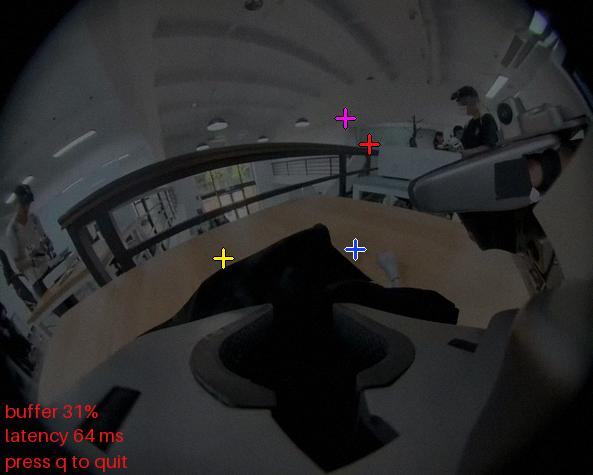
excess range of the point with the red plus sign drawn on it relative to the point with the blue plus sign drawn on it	458.5 cm
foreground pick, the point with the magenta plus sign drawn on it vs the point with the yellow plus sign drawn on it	the point with the yellow plus sign drawn on it
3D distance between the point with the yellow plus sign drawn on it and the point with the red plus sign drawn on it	663.5 cm
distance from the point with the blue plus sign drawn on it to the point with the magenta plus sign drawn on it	597.3 cm
